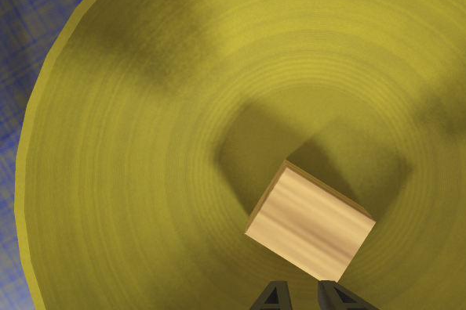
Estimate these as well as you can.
Up or down in image to aim the jaws at the bowl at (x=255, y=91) - Up
fingertips to the bowl along approach axis - 2.4 inches
fingertip move to the block - Right by 0.3 inches, then up by 0.3 inches, then forward by 1.4 inches
